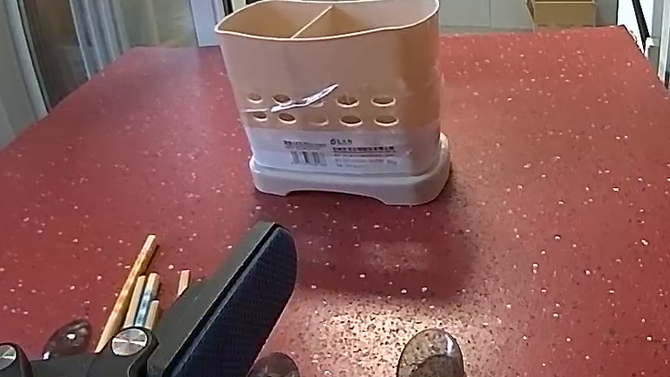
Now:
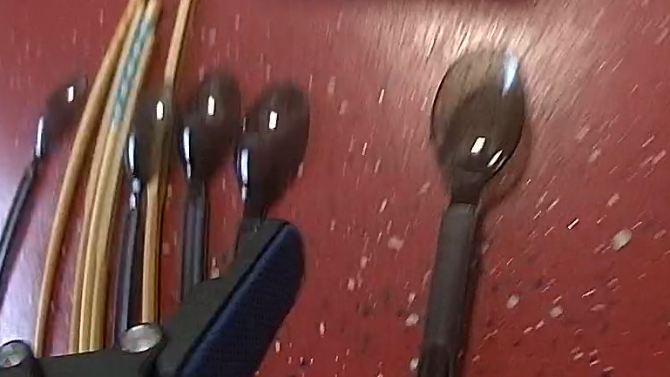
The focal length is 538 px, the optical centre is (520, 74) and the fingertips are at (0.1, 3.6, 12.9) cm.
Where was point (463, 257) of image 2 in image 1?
out of view
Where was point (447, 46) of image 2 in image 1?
[401, 331]
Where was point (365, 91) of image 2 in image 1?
[342, 360]
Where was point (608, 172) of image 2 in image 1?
out of view
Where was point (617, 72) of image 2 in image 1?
[525, 342]
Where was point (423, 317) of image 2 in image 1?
out of view
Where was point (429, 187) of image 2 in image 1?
out of view
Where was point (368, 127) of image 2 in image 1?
out of view
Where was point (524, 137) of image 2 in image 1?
out of view
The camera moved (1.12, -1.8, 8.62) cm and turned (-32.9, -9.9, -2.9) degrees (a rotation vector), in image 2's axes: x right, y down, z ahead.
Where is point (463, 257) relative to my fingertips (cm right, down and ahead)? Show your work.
In image 1: out of view, so can't triangulate
Estimated depth ≈ 15.6 cm
Right of the camera ≈ -1.7 cm
Down from the camera ≈ 5.6 cm
Offset = (right, down, depth) - fingertips = (-1.7, 5.6, 15.6) - (0.1, 3.6, 12.9) = (-1.8, 2.0, 2.7) cm
If I closed now, would that point be between the fingertips? no
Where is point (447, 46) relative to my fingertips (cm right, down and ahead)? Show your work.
In image 1: (401, 331)
Lens distortion: too large to triangulate
Estimated depth ≈ 20.4 cm
Right of the camera = (x - centre x) * depth / focal length = (447 - 520) * 20.4 / 538 = -2.8 cm
Down from the camera = (y - centre y) * depth / focal length = (46 - 74) * 20.4 / 538 = -1.1 cm
Offset = (right, down, depth) - fingertips = (-2.8, -1.1, 20.4) - (0.1, 3.6, 12.9) = (-2.9, -4.7, 7.5) cm
If I closed now, would that point be between the fingertips? no
